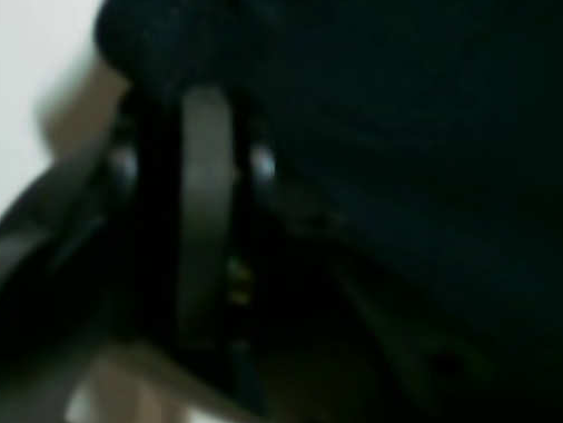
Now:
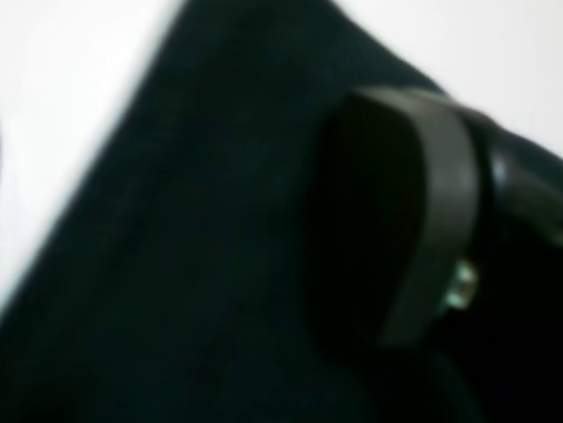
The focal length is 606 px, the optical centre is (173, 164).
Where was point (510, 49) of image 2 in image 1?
out of view
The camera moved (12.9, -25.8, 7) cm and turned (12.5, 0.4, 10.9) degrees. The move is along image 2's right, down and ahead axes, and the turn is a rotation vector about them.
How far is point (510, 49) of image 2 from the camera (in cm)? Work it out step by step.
Same point in image 1: out of view, so can't triangulate
Depth by eye ~ 14.2 cm
